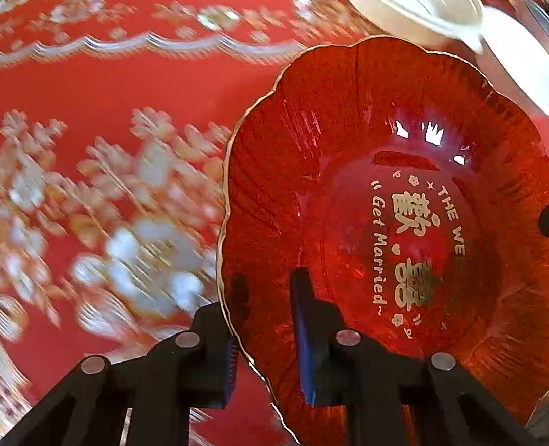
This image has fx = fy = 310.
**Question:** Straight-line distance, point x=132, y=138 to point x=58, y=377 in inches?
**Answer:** 5.5 in

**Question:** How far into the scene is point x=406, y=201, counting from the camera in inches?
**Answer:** 6.2 in

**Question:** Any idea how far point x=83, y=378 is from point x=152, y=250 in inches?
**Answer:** 3.6 in

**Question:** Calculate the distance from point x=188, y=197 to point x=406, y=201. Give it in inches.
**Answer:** 4.5 in

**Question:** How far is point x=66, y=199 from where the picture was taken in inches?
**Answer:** 5.7 in

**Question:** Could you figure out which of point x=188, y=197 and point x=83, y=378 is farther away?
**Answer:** point x=188, y=197

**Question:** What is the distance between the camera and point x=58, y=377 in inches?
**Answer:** 4.8 in

